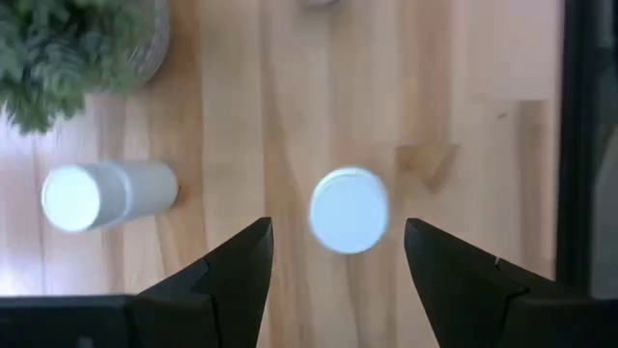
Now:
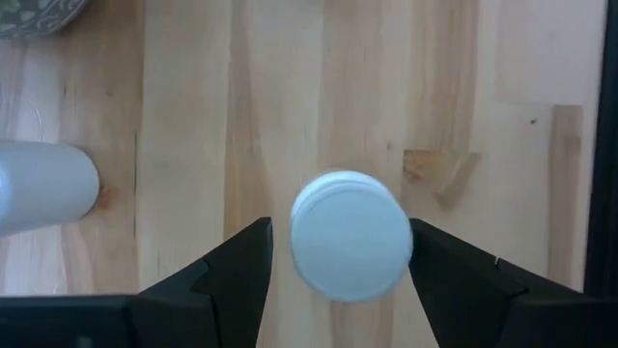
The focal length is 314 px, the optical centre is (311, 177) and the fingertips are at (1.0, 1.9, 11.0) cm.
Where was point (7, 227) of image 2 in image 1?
[123, 219]
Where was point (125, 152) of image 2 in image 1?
[193, 162]
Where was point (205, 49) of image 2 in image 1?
[243, 79]
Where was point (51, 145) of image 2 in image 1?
[146, 161]
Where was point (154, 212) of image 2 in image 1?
[216, 202]
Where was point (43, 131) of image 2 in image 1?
[138, 152]
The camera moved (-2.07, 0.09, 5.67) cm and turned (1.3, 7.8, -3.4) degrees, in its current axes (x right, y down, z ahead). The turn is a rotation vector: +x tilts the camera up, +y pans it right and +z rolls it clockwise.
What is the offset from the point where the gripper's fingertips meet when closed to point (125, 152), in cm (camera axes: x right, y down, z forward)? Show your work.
Same point in image 1: (193, 162)
Lens distortion: small, but there's too little parallax to triangulate reliably
Depth ≈ 16.7 cm
Right of the camera = (x - centre x) × depth / focal length = (125 - 311) × 16.7 / 314 = -9.9 cm
Down from the camera = (y - centre y) × depth / focal length = (152 - 177) × 16.7 / 314 = -1.3 cm
From the fingertips = (right, down, depth) - fingertips = (-9.9, -1.3, 16.7) - (1.0, 1.9, 11.0) = (-10.9, -3.2, 5.7) cm
Between the fingers? no
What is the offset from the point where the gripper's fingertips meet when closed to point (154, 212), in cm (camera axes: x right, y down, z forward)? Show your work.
Same point in image 1: (216, 202)
Lens distortion: small
Without the rotation = (216, 202) rotated by (-1.3, -7.8, 3.4) degrees = (165, 203)
Parallax in x = 165 - 154 = 11 px
Pixels from centre = 165 - 311 = -146 px
Depth = (focal length × move right - pixels from centre × move ahead) / parallax = (314 × (-2.07) - (-146) × 5.67) / 11 = (-649.98 - (-827.82)) / 11 = 177.84 / 11 = 16.2 cm
Right of the camera = (x - centre x) × depth / focal length = (154 - 311) × 16.2 / 314 = -8.1 cm
Down from the camera = (y - centre y) × depth / focal length = (212 - 177) × 16.2 / 314 = 1.8 cm
From the fingertips = (right, down, depth) - fingertips = (-8.1, 1.8, 16.2) - (1.0, 1.9, 11.0) = (-9.1, -0.1, 5.2) cm
Between the fingers? no
